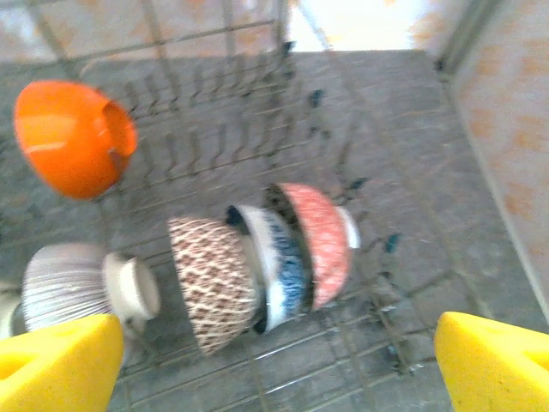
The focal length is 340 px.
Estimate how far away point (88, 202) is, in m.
0.406
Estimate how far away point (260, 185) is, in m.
0.427
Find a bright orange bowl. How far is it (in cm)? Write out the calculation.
Location: (77, 136)
Edge pixels: (43, 178), (98, 90)
Size in the image = √((98 − 43)² + (178 − 90)²) = 104 px
Real size ≈ 9.5 cm
Depth = focal length × real size ÷ size in the image = 340 × 9.5 ÷ 104 = 31.1 cm
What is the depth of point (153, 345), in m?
0.334
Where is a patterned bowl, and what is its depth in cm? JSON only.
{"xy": [214, 275], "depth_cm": 23.3}
